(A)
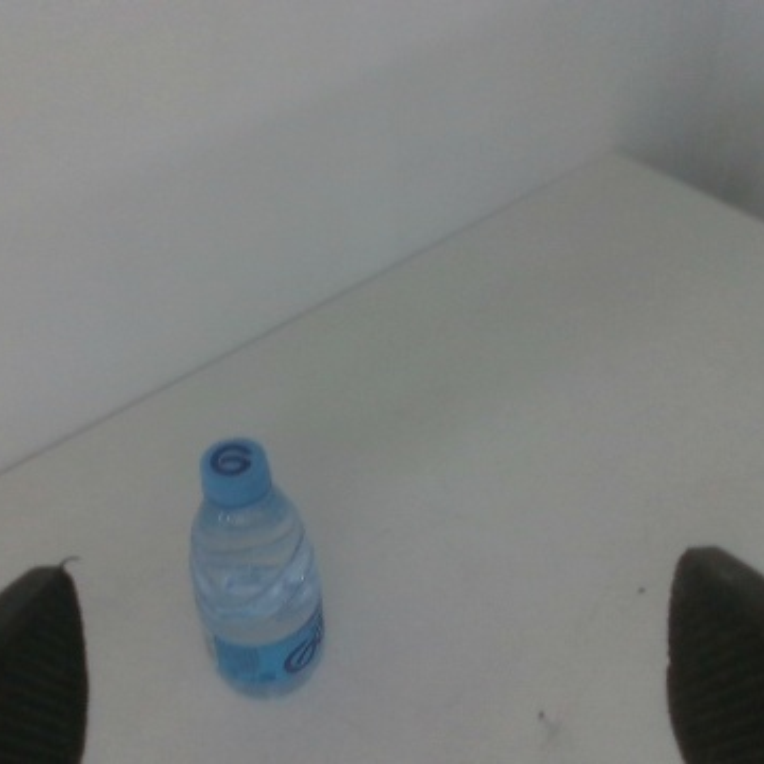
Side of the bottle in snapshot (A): left.
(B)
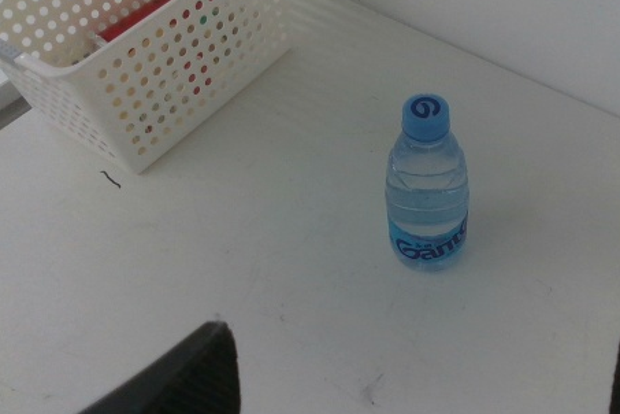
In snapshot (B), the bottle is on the right.
